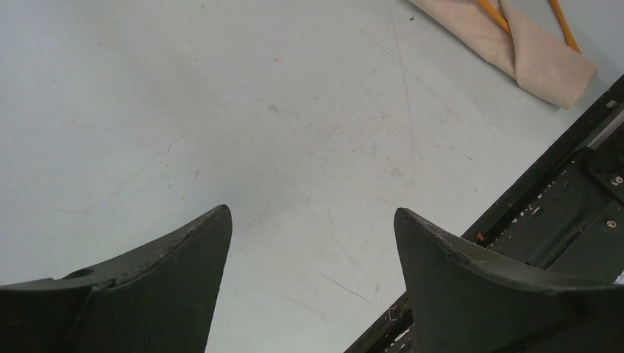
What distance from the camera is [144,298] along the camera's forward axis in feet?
0.249

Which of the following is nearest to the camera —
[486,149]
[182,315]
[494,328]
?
[494,328]

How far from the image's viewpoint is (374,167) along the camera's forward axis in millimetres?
385

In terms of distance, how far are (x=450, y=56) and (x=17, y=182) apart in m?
0.564

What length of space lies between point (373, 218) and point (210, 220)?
0.271 metres

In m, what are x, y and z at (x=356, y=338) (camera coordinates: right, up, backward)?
(0.046, -0.171, -0.335)

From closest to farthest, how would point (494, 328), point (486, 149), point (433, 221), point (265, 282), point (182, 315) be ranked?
point (494, 328) < point (182, 315) < point (265, 282) < point (433, 221) < point (486, 149)

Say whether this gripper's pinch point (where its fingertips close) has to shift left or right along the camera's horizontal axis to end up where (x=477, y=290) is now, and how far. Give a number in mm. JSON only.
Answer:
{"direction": "right", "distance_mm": 40}

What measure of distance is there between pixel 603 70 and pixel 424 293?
0.518m

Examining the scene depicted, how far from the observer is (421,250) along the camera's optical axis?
0.111 meters

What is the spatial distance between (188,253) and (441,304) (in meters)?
0.080

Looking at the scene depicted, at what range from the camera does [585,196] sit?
0.382m

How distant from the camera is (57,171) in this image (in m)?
0.372

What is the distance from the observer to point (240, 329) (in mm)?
335

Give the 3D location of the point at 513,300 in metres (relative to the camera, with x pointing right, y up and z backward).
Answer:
(0.038, -0.024, -0.060)

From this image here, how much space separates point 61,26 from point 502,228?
2.041 feet

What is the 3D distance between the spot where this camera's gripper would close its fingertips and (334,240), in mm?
220

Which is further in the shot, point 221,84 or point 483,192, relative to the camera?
point 221,84

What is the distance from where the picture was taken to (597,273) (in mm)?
357

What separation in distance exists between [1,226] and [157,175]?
0.584 feet

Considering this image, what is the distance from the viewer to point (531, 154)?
395 millimetres

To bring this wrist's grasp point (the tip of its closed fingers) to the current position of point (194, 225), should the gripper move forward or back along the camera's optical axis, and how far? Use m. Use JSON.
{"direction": "back", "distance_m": 0.034}

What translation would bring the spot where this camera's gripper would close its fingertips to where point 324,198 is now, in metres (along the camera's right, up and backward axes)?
(0.014, -0.006, -0.225)

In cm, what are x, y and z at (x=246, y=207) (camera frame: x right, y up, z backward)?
(-7.8, -3.4, -36.8)

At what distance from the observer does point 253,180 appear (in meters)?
0.377

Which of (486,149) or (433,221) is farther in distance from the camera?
(486,149)

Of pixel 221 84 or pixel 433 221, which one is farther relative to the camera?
pixel 221 84
